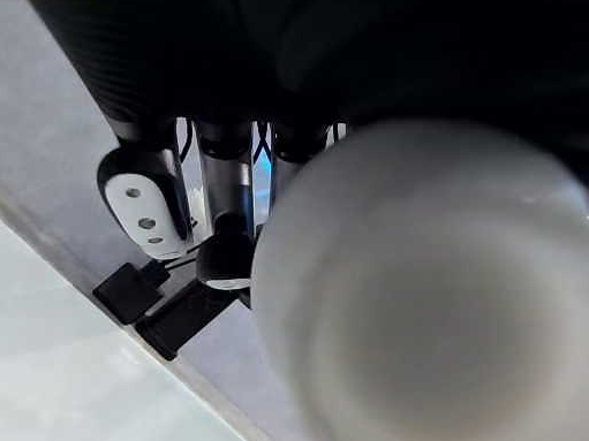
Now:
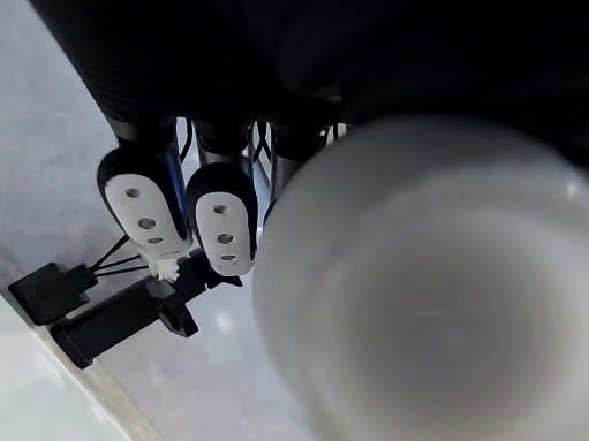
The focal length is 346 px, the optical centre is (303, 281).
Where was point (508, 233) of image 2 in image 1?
moved
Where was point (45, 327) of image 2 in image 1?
[131, 326]
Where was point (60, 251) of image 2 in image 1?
[127, 253]
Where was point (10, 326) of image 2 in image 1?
[101, 327]
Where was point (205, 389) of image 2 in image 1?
hidden
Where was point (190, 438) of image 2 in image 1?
[274, 417]
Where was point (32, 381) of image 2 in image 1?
[131, 377]
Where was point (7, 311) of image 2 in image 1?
[97, 314]
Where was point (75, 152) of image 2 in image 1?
hidden
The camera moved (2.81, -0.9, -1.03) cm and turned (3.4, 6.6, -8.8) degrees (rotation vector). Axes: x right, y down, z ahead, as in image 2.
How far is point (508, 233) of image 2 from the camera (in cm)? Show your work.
In image 1: it moved, so can't triangulate
Estimated depth ≈ 6.0 cm
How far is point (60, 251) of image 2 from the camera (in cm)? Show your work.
In image 1: (127, 253)
Lens distortion: small
Corrected for the turn = (127, 253) rotated by (-3.4, -6.6, 8.8) degrees = (80, 241)
Disparity in x = 80 − 60 = 20 px
Pixels from centre = 80 − 303 = -223 px
Depth = (focal length × move right − pixels from centre × move ahead) ÷ disparity = (346 × 2.81 − (-223) × (-1.03)) ÷ 20 = (972.26 − 229.69) ÷ 20 = 742.57 ÷ 20 = 37.1 cm
